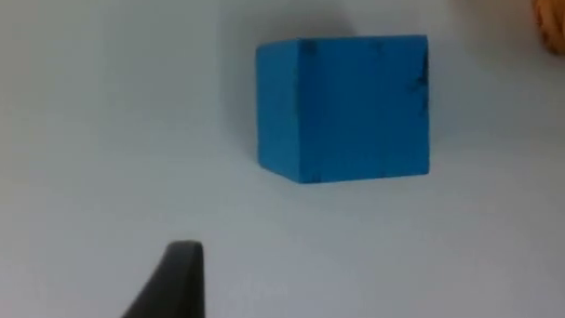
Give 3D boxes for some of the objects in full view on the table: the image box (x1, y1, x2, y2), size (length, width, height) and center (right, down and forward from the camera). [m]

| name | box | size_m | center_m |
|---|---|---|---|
| blue cube | [256, 36, 430, 184] | [0.050, 0.049, 0.049] | [0.019, -0.020, 0.253] |

